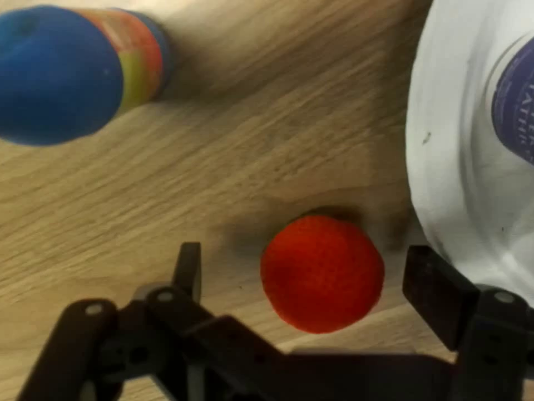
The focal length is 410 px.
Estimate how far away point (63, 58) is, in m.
0.088
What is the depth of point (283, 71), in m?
0.150
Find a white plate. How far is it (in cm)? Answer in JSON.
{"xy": [485, 196], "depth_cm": 14.7}
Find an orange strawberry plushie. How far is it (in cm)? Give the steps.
Location: (322, 260)
Opposite edges: (270, 302), (373, 244)
Apparent size = sqrt((373 - 270)^2 + (302 - 244)^2) = 118 px
Real size: about 4.2 cm
Depth = focal length * real size / apparent size = 410 * 4.2 / 118 = 14.6 cm
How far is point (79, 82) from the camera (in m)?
0.091
